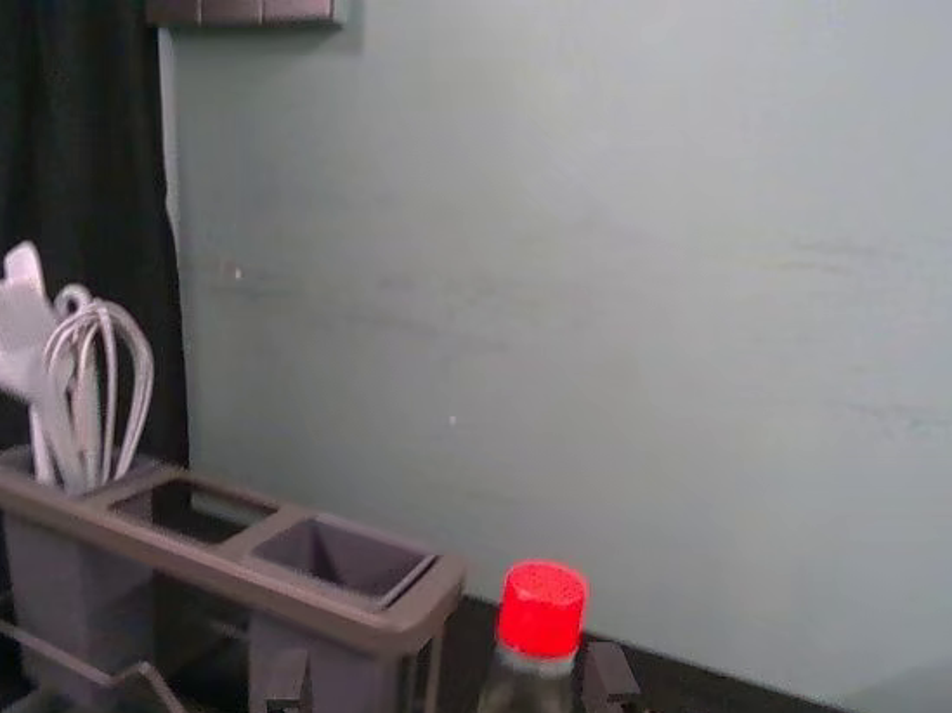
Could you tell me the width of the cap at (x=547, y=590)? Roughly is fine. Roughly 0.03m.
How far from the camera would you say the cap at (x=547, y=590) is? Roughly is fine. Close to 0.24m.
